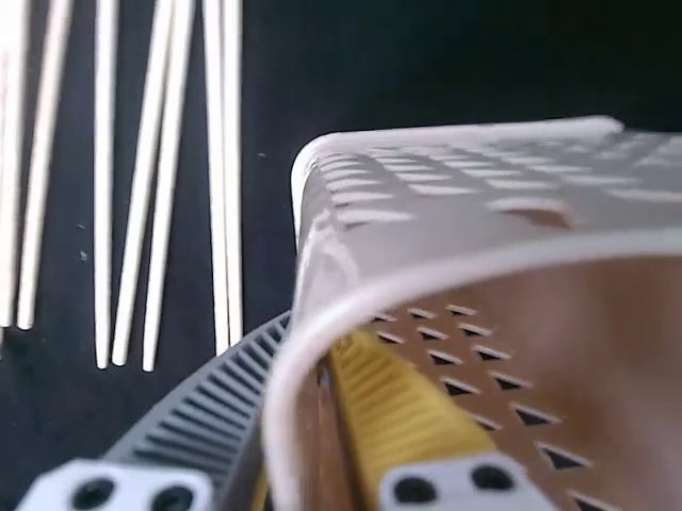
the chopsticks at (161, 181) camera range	21.0 cm
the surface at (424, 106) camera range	20.2 cm
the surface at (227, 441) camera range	8.5 cm
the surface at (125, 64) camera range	19.5 cm
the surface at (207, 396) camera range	9.6 cm
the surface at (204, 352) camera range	23.9 cm
